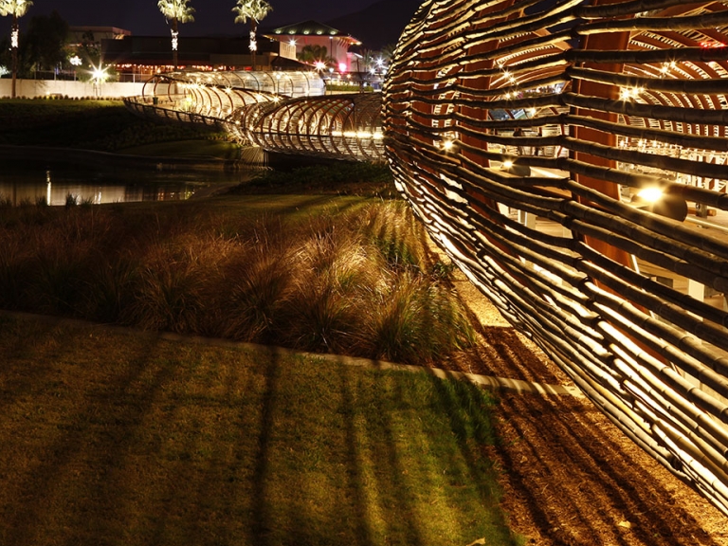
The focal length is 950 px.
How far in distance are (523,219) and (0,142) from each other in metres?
52.6

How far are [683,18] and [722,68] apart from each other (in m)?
9.43

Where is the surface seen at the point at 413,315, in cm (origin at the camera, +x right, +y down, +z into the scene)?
(42, 35, 797)

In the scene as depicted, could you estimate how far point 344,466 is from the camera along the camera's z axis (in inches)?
218

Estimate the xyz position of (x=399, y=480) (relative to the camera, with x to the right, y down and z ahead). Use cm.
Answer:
(20, 118, 541)

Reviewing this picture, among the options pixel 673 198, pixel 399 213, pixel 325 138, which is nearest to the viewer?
pixel 673 198

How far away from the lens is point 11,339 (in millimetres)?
7469

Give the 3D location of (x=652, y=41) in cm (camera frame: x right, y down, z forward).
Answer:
(219, -175, 723)

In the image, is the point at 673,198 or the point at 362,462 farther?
the point at 362,462

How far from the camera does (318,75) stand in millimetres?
72684

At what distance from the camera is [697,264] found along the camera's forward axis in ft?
7.88

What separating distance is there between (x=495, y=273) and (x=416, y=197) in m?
3.78

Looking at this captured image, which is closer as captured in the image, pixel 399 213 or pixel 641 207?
pixel 641 207

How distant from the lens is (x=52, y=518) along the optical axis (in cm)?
466

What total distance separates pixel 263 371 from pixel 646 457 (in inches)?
109

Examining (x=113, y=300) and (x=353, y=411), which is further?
(x=113, y=300)

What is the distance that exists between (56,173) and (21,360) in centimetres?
3085

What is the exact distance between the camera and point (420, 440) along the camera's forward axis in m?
5.99

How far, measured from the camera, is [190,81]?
51.3 meters

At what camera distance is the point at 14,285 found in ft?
28.6

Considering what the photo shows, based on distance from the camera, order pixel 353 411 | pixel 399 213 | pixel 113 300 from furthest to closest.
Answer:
pixel 399 213 > pixel 113 300 > pixel 353 411

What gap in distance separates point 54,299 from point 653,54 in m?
6.87

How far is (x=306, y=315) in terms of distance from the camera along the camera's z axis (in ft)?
26.0
